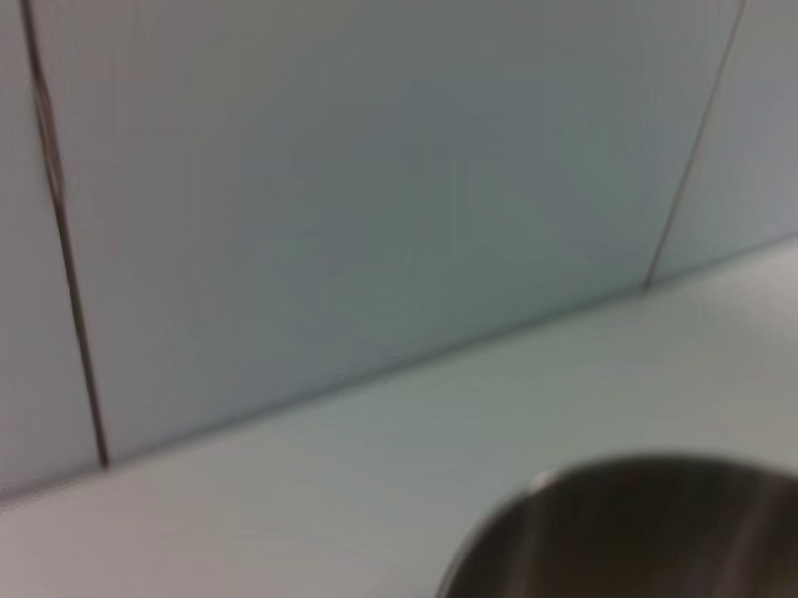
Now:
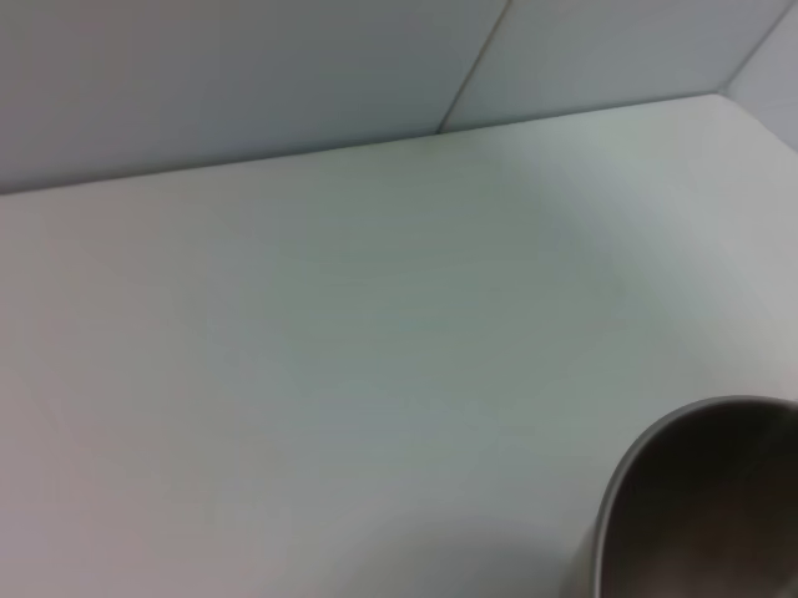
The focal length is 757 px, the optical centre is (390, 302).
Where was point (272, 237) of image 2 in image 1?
[532, 390]
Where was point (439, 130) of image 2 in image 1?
[647, 283]
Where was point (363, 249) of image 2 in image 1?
[604, 389]
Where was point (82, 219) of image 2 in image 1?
[402, 397]
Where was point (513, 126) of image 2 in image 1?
[713, 269]
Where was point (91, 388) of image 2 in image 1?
[434, 509]
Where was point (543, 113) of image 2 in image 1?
[739, 253]
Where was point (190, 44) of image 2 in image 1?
[457, 266]
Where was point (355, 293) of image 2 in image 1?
[606, 423]
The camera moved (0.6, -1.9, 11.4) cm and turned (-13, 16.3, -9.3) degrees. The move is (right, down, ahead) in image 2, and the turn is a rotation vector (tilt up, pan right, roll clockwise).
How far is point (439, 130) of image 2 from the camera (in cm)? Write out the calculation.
In image 1: (647, 283)
Lens distortion: small
Corrected for the turn = (647, 283) rotated by (13, -16.3, 9.3) degrees = (440, 137)
Parallax in y = 137 - 130 = 7 px, too small to triangulate
Depth ≈ 46.8 cm
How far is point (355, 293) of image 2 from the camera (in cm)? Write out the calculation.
In image 1: (606, 423)
Lens distortion: small
Corrected for the turn = (606, 423) rotated by (13, -16.3, 9.3) degrees = (376, 263)
Parallax in y = 263 - 293 = -30 px
Pixels from centre = 263 - 302 = -39 px
Depth = (focal length × move down - pixels from centre × move ahead) / parallax = (757 × (-1.9) - (-39) × 11.4) / (-30) = (-1438.3 - (-444.6)) / (-30) = -993.7 / (-30) = 33.1 cm
